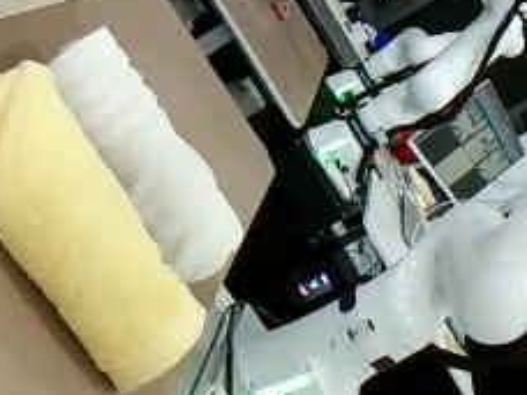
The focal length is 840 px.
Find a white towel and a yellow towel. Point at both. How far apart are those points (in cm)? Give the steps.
White towel: pixel (172, 185), depth ≈ 63.2 cm
Yellow towel: pixel (63, 218), depth ≈ 48.8 cm
Offset across the image ≈ 5.1 cm
Depth offset = 63.2 − 48.8 = 14.4 cm
Total distance = √(offset across the image² + depth offset²) = √(5.1² + 14.4²) = 15.3 cm
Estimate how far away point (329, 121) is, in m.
2.387
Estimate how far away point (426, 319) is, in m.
1.023
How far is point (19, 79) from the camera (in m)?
0.487
